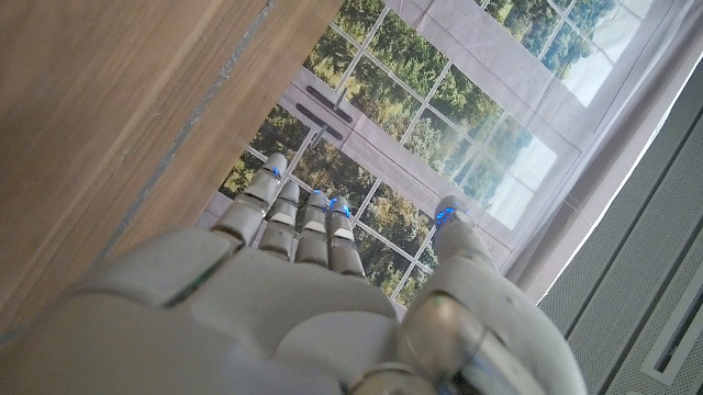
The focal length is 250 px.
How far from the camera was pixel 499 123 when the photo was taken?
25.57 inches

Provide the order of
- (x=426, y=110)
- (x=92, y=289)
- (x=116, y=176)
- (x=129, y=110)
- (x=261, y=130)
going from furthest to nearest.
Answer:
(x=426, y=110) → (x=261, y=130) → (x=116, y=176) → (x=129, y=110) → (x=92, y=289)

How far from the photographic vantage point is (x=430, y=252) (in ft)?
2.174

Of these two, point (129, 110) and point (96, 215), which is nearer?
point (129, 110)

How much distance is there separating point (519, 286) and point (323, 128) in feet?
2.184

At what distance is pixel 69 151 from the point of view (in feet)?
0.606

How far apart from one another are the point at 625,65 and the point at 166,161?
1.101 metres

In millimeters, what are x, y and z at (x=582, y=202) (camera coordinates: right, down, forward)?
(638, -10, 691)

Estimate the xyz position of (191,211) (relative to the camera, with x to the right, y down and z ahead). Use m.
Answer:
(-0.318, 0.009, 0.477)

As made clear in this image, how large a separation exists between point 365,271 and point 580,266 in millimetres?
1159

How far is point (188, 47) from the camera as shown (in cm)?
22.9

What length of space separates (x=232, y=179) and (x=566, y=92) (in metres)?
0.888

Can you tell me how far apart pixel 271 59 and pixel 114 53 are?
0.262 metres

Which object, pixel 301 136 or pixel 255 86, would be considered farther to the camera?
pixel 301 136

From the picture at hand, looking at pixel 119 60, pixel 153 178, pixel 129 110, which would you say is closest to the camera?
pixel 119 60

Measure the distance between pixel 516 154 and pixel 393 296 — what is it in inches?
19.19

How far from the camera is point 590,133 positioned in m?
0.687

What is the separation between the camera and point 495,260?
0.690 m

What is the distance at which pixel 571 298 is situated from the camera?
44.97 inches

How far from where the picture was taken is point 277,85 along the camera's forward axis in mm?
493

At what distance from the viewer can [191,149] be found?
342 millimetres

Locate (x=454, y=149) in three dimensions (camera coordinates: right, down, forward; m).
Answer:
(0.257, -0.136, 0.640)

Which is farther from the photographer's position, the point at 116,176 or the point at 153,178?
the point at 153,178
